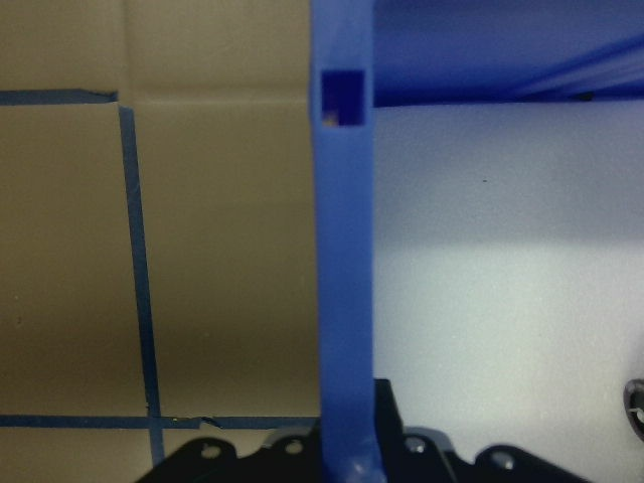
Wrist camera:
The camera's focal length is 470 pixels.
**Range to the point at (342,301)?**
9.6 centimetres from the camera.

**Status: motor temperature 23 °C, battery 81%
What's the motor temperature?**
23 °C

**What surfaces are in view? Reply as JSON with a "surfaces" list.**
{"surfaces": ["brown cardboard-like surface", "smooth white surface"]}

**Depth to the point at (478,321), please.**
29.8 centimetres or so.

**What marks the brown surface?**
Crossing strips of dark blue tape

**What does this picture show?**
A long blue bar with a square hole near its top extends down toward a black gripper, above a taped brown surface on the left and a white surface on the right.

